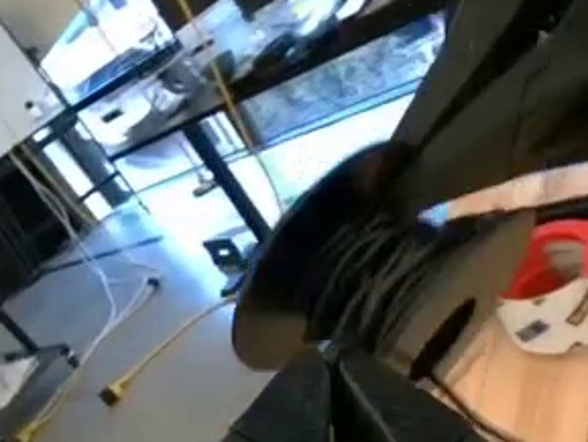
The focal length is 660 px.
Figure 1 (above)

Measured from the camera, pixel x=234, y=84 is 2.16 metres away.
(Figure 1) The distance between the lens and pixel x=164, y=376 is 2.54 metres.
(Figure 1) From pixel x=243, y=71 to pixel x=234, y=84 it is 0.05 metres.
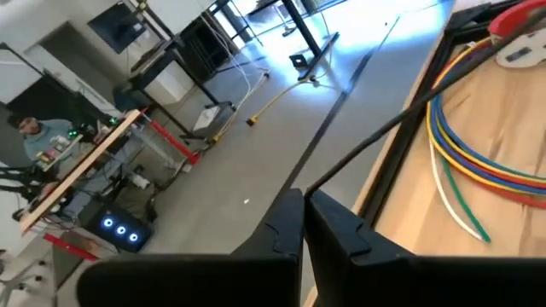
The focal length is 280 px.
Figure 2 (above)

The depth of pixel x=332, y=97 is 2.20 metres.
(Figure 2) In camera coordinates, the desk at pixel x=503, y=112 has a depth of 0.35 metres.
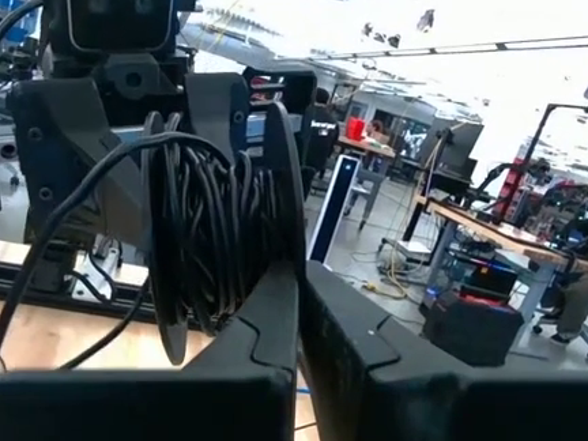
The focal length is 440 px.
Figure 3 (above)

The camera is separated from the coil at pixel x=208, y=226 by 0.12 metres.
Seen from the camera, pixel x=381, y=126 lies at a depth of 4.91 metres.
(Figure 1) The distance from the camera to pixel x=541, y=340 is 0.46 metres.
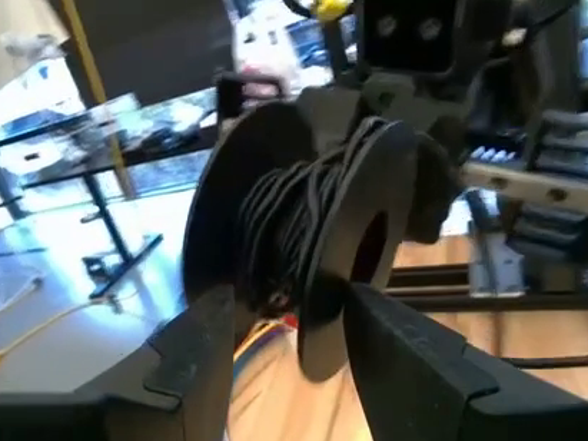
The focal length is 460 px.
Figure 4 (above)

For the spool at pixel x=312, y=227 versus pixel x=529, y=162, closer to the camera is the spool at pixel x=312, y=227.
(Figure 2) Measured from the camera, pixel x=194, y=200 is 2.35 metres away.
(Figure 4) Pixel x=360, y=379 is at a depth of 0.09 metres.
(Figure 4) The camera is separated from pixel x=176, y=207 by 3.62 metres.
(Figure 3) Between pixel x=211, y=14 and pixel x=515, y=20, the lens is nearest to pixel x=515, y=20.
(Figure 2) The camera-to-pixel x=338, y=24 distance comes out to 3.13 metres.
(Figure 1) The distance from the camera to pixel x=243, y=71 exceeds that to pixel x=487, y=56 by 1.99 metres.
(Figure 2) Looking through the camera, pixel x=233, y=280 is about 0.03 metres away.
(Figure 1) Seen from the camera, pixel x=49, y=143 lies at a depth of 4.33 metres.
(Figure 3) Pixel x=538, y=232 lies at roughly 3.33 metres from the camera.
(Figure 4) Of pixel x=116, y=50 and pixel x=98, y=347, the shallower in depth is pixel x=98, y=347.
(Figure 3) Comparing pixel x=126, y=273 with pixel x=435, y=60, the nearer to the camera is pixel x=126, y=273.
